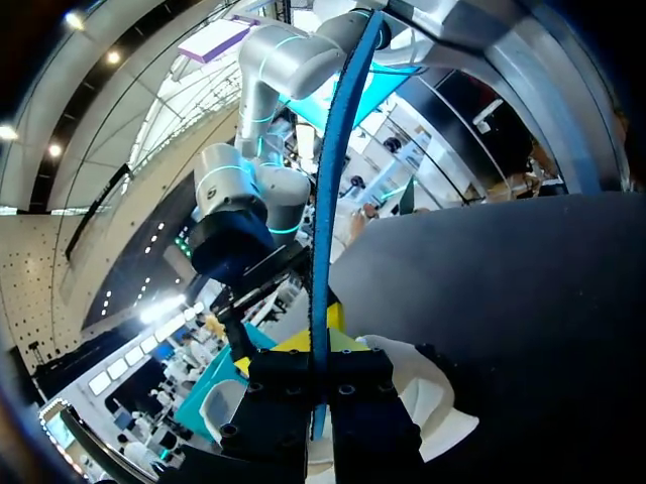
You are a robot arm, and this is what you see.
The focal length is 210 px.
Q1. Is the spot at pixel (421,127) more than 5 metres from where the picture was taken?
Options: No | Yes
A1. No

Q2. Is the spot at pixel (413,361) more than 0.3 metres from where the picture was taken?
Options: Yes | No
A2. No

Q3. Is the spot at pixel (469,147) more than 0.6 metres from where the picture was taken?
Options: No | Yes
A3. Yes

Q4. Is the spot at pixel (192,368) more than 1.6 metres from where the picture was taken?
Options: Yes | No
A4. Yes

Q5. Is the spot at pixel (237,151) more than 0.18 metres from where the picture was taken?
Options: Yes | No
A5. Yes

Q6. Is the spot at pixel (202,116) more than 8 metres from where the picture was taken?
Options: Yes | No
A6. No

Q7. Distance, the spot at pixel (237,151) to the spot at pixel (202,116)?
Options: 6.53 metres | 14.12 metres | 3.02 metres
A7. 6.53 metres

